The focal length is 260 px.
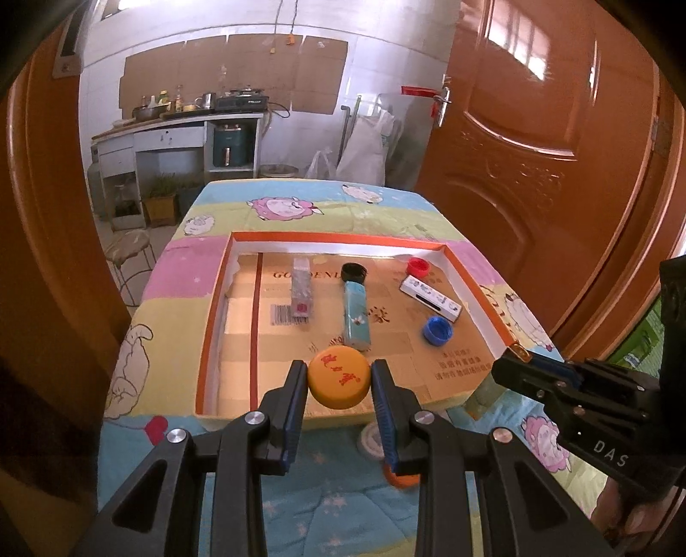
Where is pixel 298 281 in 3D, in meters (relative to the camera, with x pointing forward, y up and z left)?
(0.259, 0.018, 0.042)

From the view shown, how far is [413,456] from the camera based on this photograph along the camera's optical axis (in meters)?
0.07

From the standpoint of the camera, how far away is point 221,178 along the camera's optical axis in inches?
57.45

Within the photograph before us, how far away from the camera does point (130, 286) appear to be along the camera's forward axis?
41.60 inches

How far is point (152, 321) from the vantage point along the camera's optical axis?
213 mm

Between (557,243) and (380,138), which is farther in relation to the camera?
(380,138)

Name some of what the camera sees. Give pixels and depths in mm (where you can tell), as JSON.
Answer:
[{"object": "white lid", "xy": [370, 441], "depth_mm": 168}, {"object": "orange cap", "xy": [401, 479]}]

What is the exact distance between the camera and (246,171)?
4.801 feet

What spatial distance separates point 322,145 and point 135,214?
59.44 inches

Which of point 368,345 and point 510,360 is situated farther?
point 368,345

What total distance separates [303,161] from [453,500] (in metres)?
2.13

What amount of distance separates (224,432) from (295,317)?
183 mm

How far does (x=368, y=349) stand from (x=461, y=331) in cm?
12.3

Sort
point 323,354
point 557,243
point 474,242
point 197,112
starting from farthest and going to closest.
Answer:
point 197,112
point 474,242
point 557,243
point 323,354

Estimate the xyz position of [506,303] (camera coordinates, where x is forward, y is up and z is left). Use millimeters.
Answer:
(348, -6, -255)

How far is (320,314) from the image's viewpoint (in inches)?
10.27

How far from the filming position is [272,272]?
0.30m

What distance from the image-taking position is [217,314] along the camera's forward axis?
0.731ft
